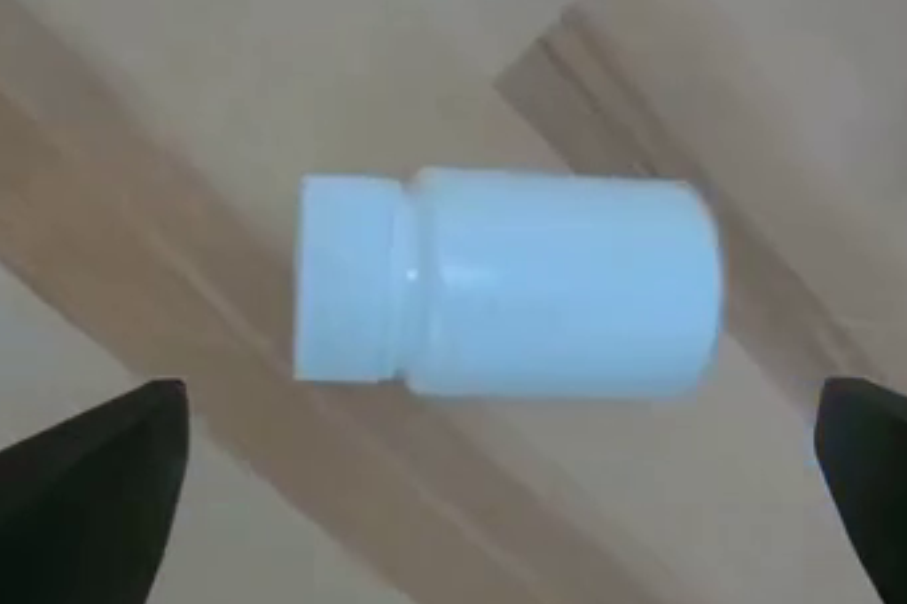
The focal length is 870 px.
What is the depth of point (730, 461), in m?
0.192
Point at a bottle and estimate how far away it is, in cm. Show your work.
Location: (493, 283)
Opposite edges: (296, 278), (721, 289)
Apparent size = sqrt((721 - 296)**2 + (289 - 278)**2) = 425 px
Actual size ~ 6.9 cm
Depth = focal length * actual size / apparent size = 870 * 6.9 / 425 = 14.1 cm
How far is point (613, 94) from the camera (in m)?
0.173
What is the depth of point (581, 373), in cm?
14.3
